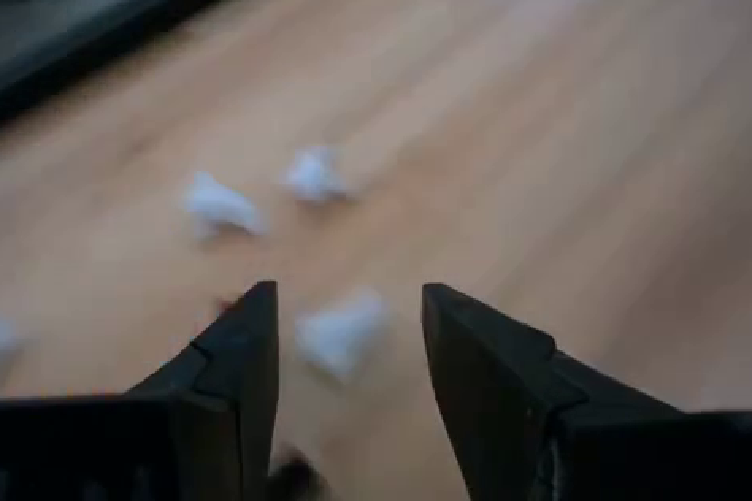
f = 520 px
Query: Which vertical line of a 3x3 composition grid lies farther from the tiny white figurine @ (216, 205): right or left? Return JSON.
Result: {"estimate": "right"}
Query: To get the tiny white figurine @ (216, 205) closer to the gripper, should someone slide it right or left in the camera image? Return JSON.
Result: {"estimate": "right"}
